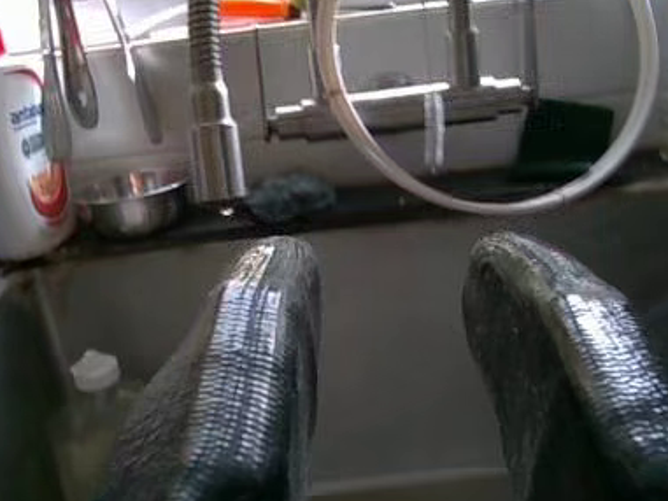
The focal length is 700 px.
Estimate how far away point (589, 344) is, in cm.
6.5
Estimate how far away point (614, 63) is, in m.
0.513
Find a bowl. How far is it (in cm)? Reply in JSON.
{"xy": [132, 205], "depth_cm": 48.7}
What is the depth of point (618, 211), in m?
0.490
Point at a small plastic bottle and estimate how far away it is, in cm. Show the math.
Location: (85, 430)
Edge pixels: (63, 487), (113, 358)
Size in the image = √((113 - 63)² + (487 - 358)²) = 138 px
Physical size ≈ 9.8 cm
Depth = focal length · physical size / size in the image = 700 · 9.8 / 138 = 49.7 cm
